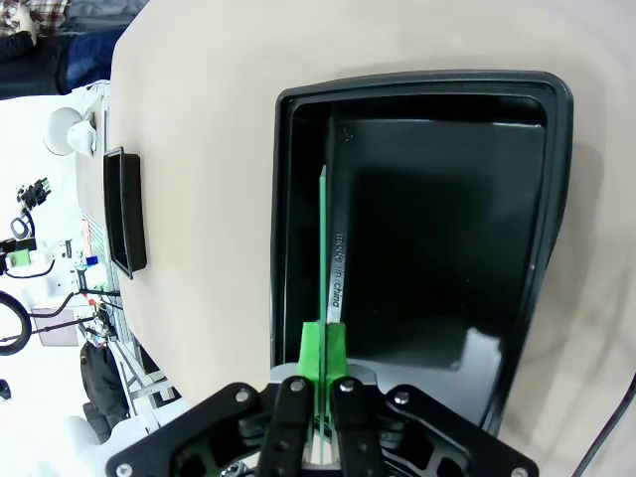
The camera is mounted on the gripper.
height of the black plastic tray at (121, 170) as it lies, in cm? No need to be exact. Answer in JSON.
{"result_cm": 3}
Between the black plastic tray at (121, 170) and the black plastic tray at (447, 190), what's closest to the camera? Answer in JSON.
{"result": "black plastic tray at (447, 190)"}
